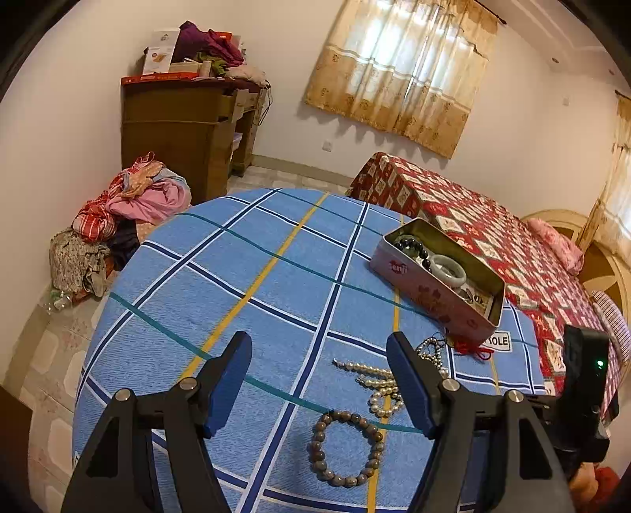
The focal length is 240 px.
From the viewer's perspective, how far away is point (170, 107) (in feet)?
2.505

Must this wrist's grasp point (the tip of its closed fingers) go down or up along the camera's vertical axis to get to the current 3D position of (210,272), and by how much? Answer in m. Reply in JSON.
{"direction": "up", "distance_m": 0.034}

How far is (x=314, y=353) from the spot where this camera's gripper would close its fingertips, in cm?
8.3

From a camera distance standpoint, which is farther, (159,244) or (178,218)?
(178,218)

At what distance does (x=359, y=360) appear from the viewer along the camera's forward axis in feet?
0.695

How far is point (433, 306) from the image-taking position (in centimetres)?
28.4

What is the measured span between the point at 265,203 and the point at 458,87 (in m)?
2.377

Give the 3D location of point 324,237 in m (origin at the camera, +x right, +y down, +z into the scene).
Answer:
(0.009, -0.049, 0.345)

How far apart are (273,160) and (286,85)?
0.738m

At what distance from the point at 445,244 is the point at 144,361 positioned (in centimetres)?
44.6

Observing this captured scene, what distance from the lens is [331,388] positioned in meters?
0.183

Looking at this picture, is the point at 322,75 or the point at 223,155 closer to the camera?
the point at 223,155

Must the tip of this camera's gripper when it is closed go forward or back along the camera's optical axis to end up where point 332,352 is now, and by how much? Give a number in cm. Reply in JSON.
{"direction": "forward", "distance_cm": 8.1}

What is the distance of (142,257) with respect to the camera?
0.692 feet

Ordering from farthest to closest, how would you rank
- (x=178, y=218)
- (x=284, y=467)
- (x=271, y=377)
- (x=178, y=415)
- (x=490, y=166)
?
1. (x=490, y=166)
2. (x=178, y=218)
3. (x=271, y=377)
4. (x=284, y=467)
5. (x=178, y=415)

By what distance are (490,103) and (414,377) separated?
9.223ft

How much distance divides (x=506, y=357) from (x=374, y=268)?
0.244 meters

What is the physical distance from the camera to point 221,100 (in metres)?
0.797

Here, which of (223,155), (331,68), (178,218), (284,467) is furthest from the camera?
(331,68)

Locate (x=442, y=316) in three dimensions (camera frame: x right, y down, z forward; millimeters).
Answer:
(159, 57, 280)

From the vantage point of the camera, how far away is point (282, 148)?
2022mm

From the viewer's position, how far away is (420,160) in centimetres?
207.0

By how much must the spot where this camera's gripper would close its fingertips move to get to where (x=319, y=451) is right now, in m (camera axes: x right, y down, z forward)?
(0.001, 0.088, 0.003)

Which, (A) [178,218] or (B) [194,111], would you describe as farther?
(B) [194,111]

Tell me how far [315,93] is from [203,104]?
1230 mm

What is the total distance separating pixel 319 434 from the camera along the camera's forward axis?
0.474 ft

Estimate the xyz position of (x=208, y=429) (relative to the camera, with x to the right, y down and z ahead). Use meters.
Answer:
(-0.033, 0.047, 0.056)
